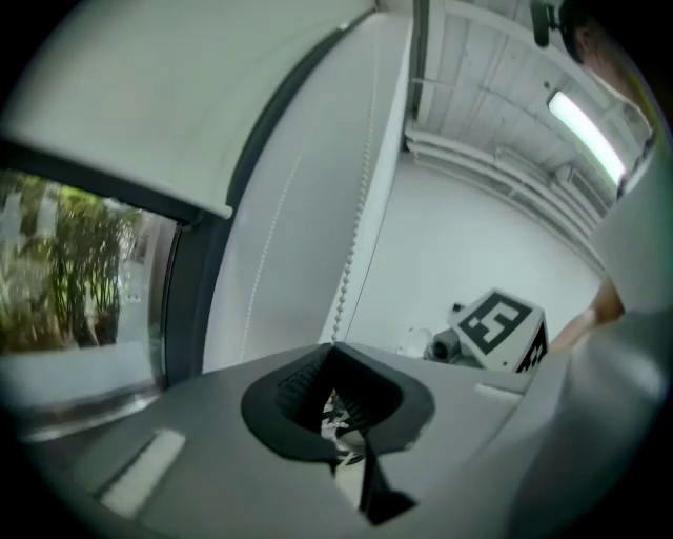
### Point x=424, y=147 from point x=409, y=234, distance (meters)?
1.02 m

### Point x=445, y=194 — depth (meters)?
1.58 m

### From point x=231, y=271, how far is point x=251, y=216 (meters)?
0.11 m

